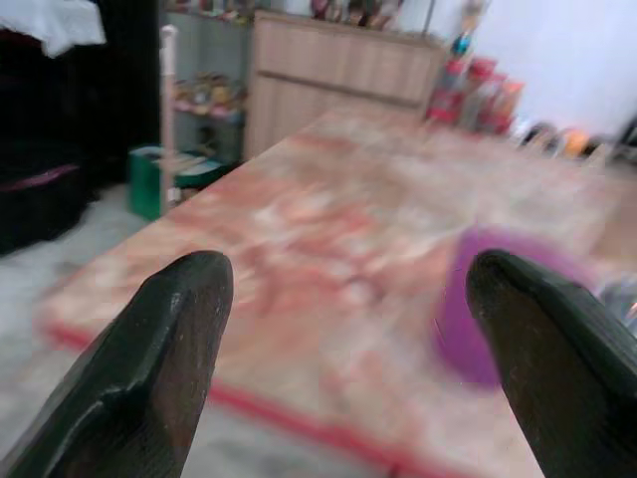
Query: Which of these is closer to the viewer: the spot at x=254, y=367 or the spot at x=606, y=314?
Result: spot at x=606, y=314
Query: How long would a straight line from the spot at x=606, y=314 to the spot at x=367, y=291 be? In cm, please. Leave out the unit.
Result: 24.5
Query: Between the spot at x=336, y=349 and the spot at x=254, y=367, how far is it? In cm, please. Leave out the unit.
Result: 5.3
